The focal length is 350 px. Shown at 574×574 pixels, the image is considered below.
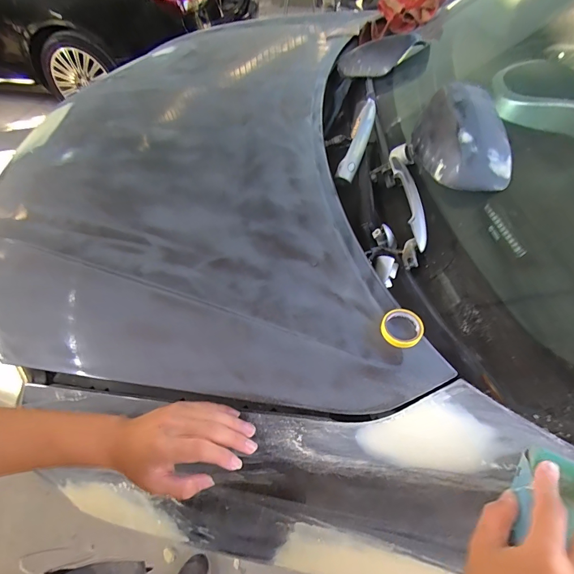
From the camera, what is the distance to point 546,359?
1.284 ft

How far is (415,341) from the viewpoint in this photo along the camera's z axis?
40.5 cm

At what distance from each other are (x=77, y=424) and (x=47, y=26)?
2.637 m

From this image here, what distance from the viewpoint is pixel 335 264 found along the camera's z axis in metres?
0.485

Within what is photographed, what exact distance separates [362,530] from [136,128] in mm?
871

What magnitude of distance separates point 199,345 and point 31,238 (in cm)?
37.9

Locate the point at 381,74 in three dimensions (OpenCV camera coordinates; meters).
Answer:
(0.228, -0.511, 0.830)

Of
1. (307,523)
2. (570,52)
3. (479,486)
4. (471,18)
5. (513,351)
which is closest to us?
(479,486)

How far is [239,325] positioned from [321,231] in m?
0.192

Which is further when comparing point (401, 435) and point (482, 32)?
point (482, 32)

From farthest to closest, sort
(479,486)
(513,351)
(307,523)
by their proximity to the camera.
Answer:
1. (307,523)
2. (513,351)
3. (479,486)

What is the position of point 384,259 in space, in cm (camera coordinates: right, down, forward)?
(14.5, -4.1, 51.4)

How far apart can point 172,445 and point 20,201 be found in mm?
574

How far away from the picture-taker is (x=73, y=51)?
7.130 feet

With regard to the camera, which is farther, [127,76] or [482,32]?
[482,32]

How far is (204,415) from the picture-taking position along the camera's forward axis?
0.385 metres

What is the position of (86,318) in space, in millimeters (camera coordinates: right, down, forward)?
(-273, 43, 470)

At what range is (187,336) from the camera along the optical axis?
44.3 cm

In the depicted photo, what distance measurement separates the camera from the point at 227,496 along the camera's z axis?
1.571 ft

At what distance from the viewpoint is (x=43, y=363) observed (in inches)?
18.02

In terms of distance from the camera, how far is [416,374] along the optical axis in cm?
38.9

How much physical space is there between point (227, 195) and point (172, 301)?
0.230m

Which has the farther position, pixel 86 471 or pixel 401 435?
pixel 86 471
